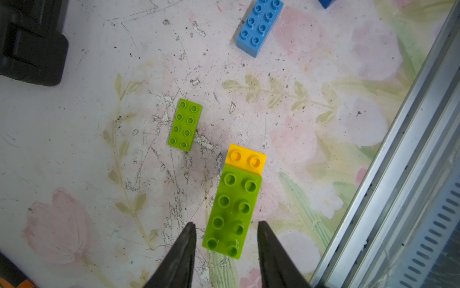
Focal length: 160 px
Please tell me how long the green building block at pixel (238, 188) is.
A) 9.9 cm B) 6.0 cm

B

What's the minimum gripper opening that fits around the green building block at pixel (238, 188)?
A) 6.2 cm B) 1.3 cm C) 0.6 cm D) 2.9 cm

D

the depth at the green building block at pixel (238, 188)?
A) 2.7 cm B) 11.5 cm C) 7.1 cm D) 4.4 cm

B

